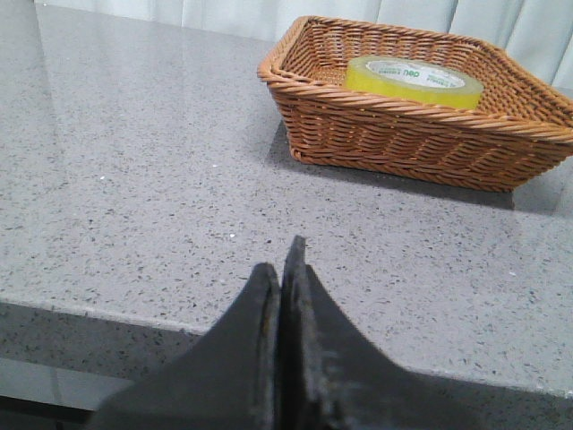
Estimate the distance from the camera to pixel x=52, y=288. Report lengths in millimetres. A rough figure will do. Leave out the unit.
195
Estimate the distance from the camera to pixel x=278, y=375. Report lengths in millimetres. A rough figure will do. Leave out the unit.
88
Estimate the distance from the camera to pixel x=175, y=88. Report lengths in millimetres. A rough figure will do. Leave out the unit.
459
Estimate the distance from the camera to pixel x=441, y=142. Report lengths in millimetres. A rough figure will do. Leave out the unit.
297
